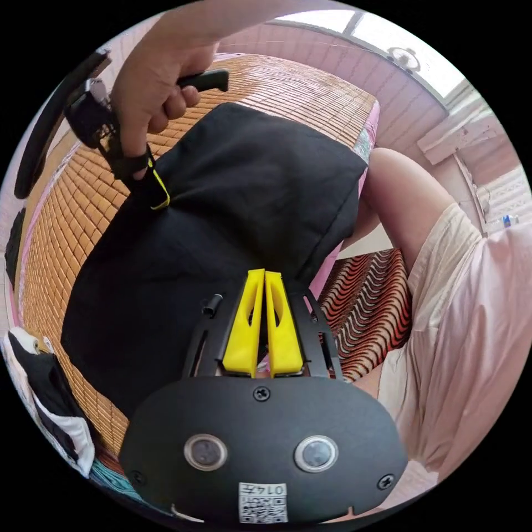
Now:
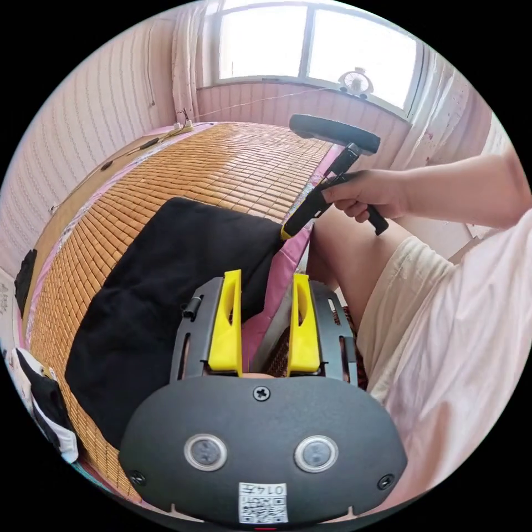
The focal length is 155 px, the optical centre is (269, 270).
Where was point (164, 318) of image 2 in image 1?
[235, 231]
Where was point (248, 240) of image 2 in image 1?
[330, 160]
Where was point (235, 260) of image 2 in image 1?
[321, 175]
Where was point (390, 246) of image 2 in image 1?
[441, 207]
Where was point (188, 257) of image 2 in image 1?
[261, 162]
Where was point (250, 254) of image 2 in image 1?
[335, 174]
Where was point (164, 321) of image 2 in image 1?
[235, 234]
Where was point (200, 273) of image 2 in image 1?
[281, 181]
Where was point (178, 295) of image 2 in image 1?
[254, 202]
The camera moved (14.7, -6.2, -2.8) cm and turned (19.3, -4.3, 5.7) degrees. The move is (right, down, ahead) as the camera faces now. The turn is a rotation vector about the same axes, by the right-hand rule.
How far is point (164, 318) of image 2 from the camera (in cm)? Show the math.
Match in image 1: (235, 231)
Lens distortion: too large to triangulate
Estimated depth ≈ 22.2 cm
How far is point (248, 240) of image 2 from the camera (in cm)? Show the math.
Match in image 1: (330, 160)
Lens distortion: too large to triangulate
Estimated depth ≈ 29.1 cm
